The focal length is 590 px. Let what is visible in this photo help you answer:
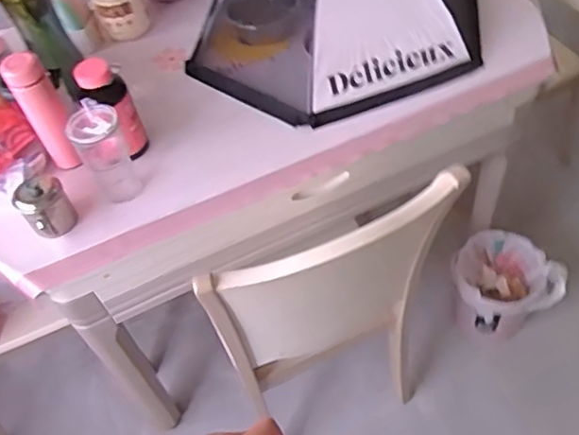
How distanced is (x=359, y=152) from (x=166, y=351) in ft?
3.08

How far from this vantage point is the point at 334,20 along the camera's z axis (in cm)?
109.5

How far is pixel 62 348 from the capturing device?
1.71m

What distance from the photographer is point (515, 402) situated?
196.7cm

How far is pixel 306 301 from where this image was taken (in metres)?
1.02

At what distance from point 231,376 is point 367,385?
360 millimetres

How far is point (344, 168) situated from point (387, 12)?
0.956 ft

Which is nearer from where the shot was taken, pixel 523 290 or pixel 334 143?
pixel 334 143

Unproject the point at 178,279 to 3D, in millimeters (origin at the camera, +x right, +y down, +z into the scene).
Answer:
(-214, 119, 1139)

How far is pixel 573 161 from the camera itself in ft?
6.42

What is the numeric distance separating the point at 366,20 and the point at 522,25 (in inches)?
13.82

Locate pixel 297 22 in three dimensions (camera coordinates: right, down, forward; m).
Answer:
(0.016, -0.402, 1.243)

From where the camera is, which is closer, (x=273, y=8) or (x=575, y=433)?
(x=273, y=8)

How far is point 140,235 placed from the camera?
1021 mm

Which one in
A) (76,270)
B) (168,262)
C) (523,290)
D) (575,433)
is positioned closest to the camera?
(76,270)

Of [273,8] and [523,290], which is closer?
[273,8]

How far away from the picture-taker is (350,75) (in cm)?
110.9

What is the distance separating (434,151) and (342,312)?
0.37m

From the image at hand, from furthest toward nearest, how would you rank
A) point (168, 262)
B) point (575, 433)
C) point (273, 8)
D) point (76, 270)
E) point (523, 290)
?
point (575, 433) > point (523, 290) > point (273, 8) > point (168, 262) > point (76, 270)

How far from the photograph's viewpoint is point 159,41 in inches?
52.87

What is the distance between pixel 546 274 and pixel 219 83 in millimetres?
904

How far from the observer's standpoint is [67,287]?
1.02m

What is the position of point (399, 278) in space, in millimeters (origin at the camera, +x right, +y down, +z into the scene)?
(196, 109, 1055)
